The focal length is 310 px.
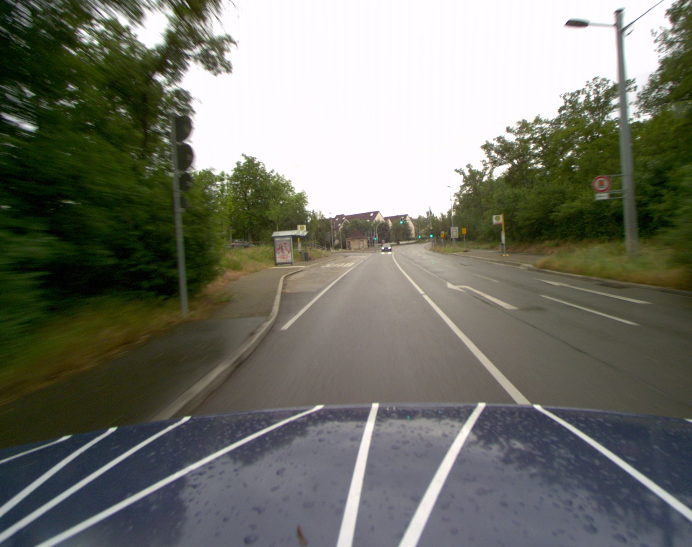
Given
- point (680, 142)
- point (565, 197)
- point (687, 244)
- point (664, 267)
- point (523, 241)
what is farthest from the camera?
point (523, 241)

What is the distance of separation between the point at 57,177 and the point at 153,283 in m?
3.34

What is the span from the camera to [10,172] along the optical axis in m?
4.72

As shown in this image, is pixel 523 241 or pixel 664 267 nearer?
pixel 664 267

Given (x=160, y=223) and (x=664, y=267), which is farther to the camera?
(x=664, y=267)

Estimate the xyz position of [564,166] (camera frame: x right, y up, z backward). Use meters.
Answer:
(19.15, 9.32, -25.03)

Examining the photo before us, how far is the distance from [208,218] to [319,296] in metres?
4.16

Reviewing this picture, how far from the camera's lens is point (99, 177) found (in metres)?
5.65

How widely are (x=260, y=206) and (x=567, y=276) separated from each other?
101 feet

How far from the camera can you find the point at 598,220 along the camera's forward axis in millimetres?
19321

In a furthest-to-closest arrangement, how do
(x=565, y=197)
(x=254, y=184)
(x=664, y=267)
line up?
(x=254, y=184)
(x=565, y=197)
(x=664, y=267)

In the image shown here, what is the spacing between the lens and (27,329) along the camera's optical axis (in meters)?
5.14

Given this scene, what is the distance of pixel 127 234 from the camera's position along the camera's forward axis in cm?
798

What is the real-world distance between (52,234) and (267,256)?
21488mm

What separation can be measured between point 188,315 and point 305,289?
5.13 meters

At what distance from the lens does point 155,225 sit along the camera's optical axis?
720 centimetres

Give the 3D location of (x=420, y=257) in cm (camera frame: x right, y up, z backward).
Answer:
(766, 167, -3121)

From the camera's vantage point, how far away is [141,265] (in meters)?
7.20

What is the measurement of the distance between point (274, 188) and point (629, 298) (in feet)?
111

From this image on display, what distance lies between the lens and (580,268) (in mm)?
10912

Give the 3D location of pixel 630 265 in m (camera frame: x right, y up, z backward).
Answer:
(9.47, 0.25, -9.57)

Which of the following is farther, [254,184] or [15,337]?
[254,184]

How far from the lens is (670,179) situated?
14786mm
